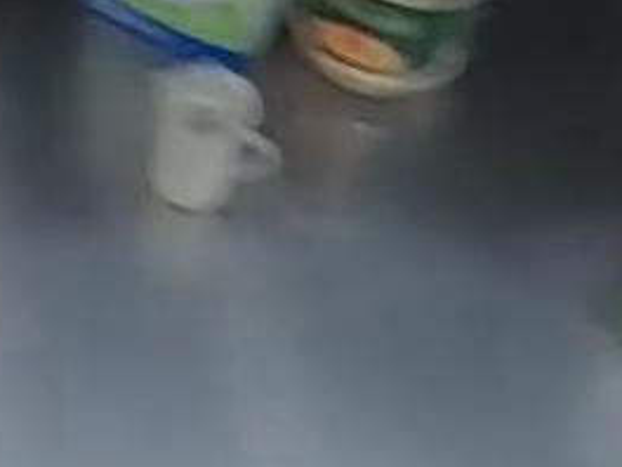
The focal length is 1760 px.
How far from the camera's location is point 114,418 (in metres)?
0.861

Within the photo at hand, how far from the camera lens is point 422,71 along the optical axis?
89.3 centimetres

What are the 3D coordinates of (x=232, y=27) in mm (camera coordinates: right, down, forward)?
(-39, -103, 878)

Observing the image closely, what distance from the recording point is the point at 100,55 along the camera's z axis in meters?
0.908

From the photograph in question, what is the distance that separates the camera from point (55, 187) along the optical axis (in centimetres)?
89.9

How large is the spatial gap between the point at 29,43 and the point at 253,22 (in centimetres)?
12.2

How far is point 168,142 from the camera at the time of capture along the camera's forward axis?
81.7cm

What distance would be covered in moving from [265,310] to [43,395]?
4.67 inches

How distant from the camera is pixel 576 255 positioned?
883mm

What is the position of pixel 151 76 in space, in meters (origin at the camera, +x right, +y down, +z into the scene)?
(-0.074, -0.073, 0.815)

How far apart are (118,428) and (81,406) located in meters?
0.023

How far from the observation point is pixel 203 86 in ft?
2.740

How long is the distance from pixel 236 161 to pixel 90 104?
0.119m

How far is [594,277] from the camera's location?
875 millimetres

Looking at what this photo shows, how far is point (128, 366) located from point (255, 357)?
63mm

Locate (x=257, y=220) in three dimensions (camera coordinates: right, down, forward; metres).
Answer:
(-0.028, -0.007, 0.915)

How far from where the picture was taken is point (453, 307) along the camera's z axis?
34.66 inches
